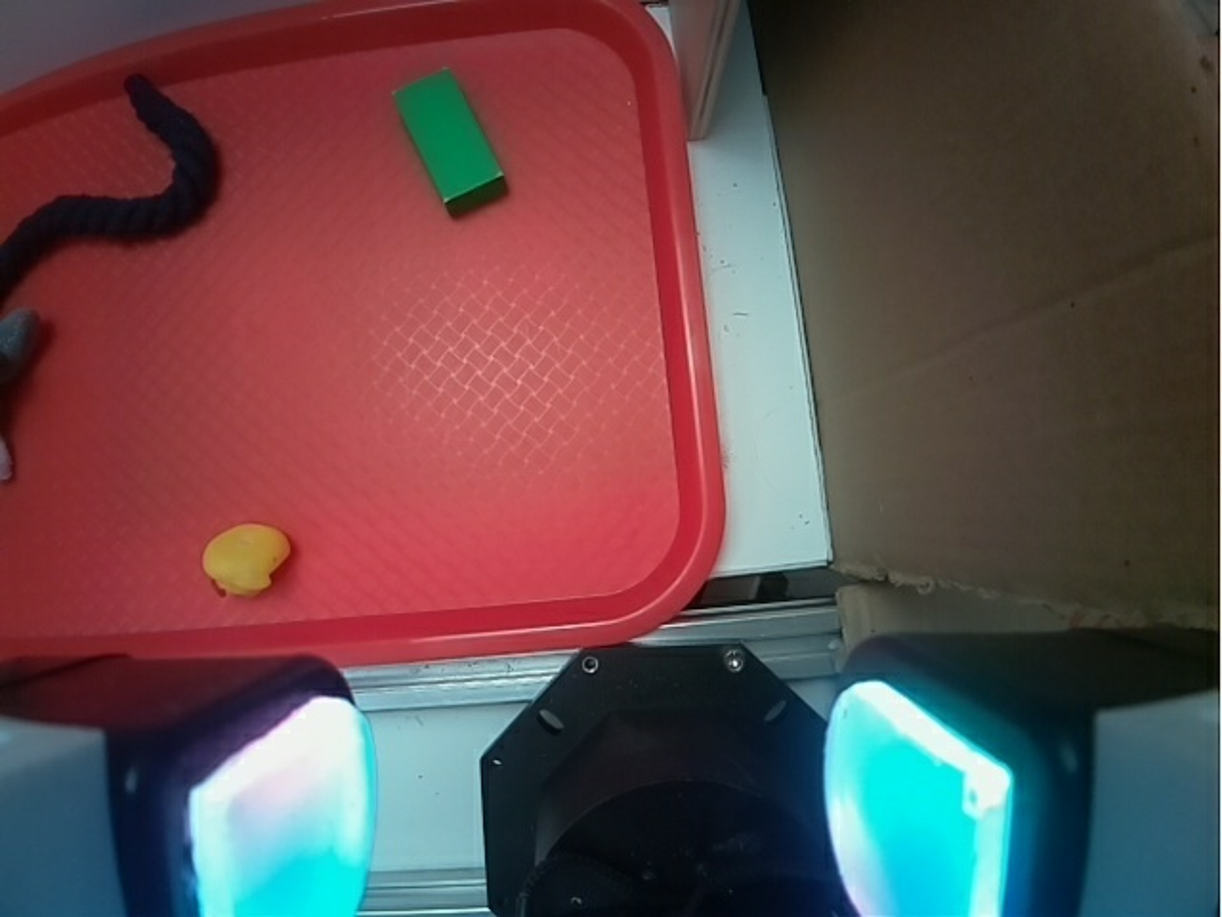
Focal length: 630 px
1. How far is it from the red tray at [697, 383] over to the green block at [449, 140]?
About 15.9 cm.
2. Estimate the green block at [449, 140]'s real width, not how big it looks in the image.
About 3.2 cm.
